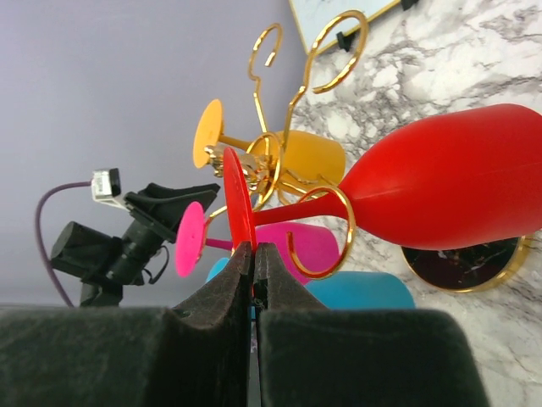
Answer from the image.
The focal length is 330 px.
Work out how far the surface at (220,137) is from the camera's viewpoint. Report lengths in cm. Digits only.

34.0

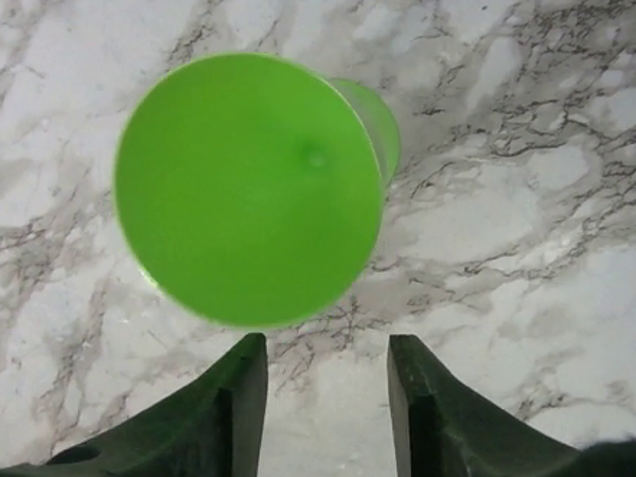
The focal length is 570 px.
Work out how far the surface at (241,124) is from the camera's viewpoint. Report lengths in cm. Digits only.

17.6

